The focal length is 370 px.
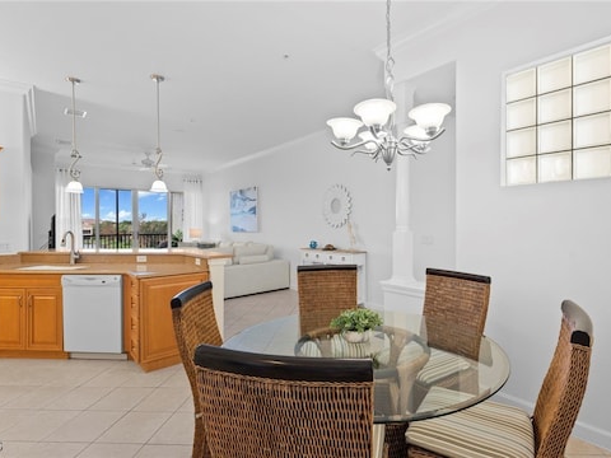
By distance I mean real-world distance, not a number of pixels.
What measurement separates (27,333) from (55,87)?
2665mm

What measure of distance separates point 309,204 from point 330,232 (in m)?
0.78

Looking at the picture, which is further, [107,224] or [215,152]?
[107,224]

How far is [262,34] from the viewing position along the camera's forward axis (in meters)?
3.06

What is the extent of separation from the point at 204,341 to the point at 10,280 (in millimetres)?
3000

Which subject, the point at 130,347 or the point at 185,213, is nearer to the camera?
the point at 130,347

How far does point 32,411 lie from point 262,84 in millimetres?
3501

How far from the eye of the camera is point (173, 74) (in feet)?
12.9

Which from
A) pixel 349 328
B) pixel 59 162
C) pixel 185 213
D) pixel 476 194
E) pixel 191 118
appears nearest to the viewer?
pixel 349 328

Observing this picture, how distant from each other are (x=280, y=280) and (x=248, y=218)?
2.21m

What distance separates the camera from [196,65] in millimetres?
3694

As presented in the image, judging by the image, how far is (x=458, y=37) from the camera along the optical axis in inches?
106

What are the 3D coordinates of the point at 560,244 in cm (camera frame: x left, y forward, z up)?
(-155, 214, -10)

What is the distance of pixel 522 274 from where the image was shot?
2.34m

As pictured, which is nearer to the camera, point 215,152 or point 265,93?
point 265,93

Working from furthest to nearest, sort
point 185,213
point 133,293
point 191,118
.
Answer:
point 185,213 > point 191,118 > point 133,293

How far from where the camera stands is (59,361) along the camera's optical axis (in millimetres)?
3693

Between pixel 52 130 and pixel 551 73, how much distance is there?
708 centimetres

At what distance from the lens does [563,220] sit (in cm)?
213

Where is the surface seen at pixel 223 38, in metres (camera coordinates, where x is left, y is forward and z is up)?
(0.67, 3.15, 1.58)

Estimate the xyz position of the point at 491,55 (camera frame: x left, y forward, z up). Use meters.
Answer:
(-1.30, 2.49, 1.21)

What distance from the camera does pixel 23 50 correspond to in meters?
3.45

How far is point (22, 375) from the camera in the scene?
3.38 meters
